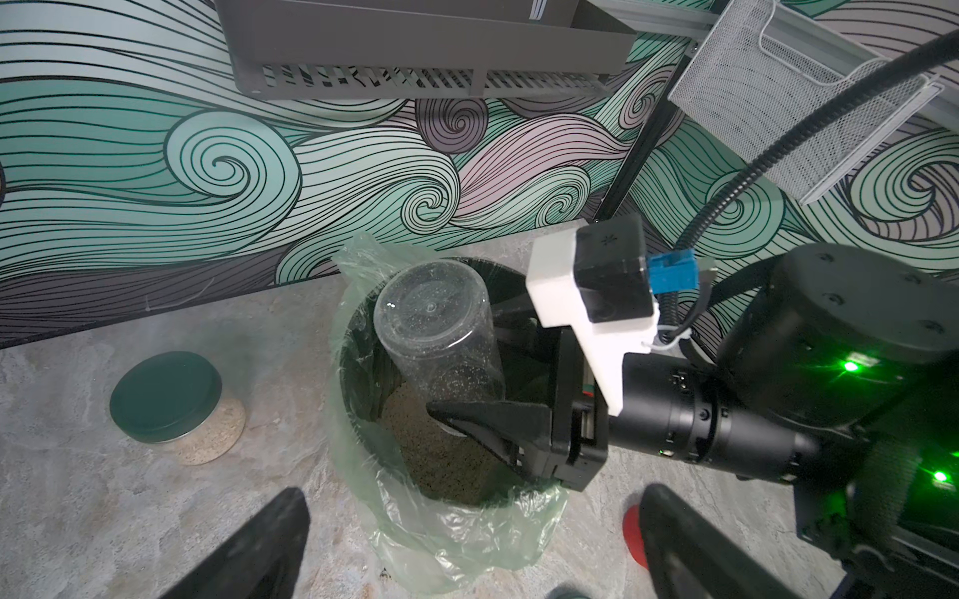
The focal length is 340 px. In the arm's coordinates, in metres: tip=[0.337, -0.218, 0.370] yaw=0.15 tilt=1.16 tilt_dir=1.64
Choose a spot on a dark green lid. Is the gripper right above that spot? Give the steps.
Dark green lid: at (165, 398)
Going straight down, the gripper lands at: (429, 550)
Gap right in the picture ≈ -0.254 m
Gap up in the picture ≈ 0.119 m
Picture right, in the arm's axes = (cos(yaw), sin(yaw)) = (cos(0.15), sin(0.15)) = (0.989, 0.149)
Picture up, in the arm's axes = (-sin(yaw), cos(yaw)) = (-0.149, 0.989)
Move = gap right * picture right + gap up * picture up = -0.254 * (0.989, 0.149) + 0.119 * (-0.149, 0.989) = (-0.269, 0.080) m
Target = tip + move = (0.337, -0.218) + (-0.269, 0.080) = (0.068, -0.138) m
Distance to move = sqrt((-0.269)^2 + 0.080^2) = 0.281 m
Lined up (within 0.02 m)? 0.281 >= 0.02, so no
